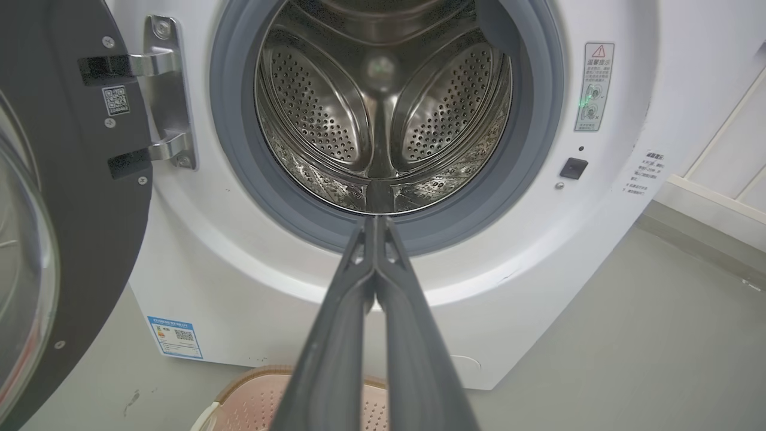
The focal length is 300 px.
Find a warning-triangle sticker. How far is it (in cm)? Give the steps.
Location: (595, 86)
Edge pixels: (588, 131), (600, 42)
Apparent size = sqrt((600 - 588)**2 + (131 - 42)**2) = 90 px
Actual size ~ 8.1 cm
Depth = focal length * actual size / apparent size = 300 * 8.1 / 90 = 27.0 cm
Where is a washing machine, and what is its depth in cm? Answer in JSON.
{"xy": [599, 239], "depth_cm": 34.6}
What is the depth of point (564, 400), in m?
0.592
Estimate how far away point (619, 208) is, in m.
0.322
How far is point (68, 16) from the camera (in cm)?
17.5
